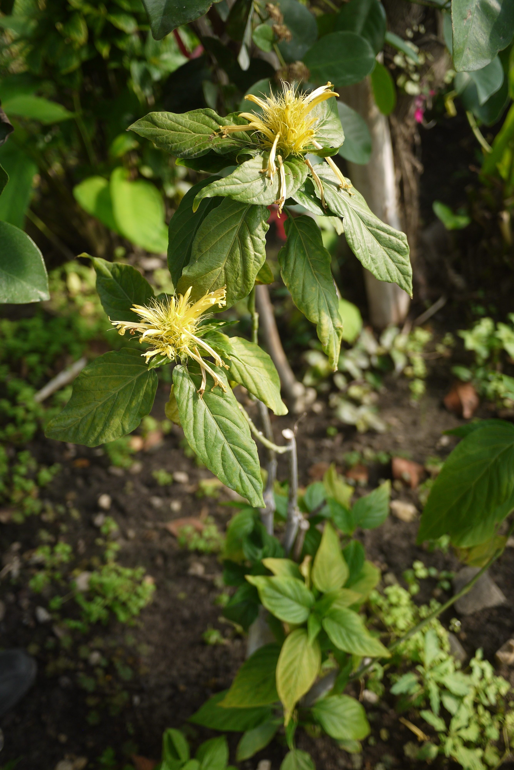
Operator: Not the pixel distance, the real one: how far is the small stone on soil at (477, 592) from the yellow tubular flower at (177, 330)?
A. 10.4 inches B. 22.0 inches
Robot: B
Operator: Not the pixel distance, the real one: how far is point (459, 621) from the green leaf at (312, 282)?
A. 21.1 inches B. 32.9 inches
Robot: A
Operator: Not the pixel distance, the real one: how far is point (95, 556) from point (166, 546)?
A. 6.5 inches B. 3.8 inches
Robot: B
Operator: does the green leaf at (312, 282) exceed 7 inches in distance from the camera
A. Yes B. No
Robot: A
